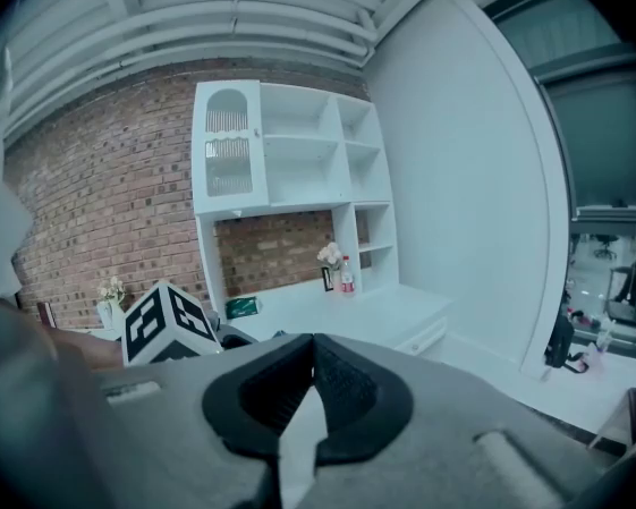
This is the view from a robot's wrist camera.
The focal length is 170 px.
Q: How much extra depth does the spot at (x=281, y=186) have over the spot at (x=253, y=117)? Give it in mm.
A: about 331 mm
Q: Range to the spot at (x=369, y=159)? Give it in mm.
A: about 1012 mm
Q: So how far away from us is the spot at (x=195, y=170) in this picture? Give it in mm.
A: about 559 mm
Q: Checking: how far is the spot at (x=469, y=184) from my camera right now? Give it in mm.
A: about 736 mm
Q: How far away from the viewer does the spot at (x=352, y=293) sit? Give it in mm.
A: about 929 mm
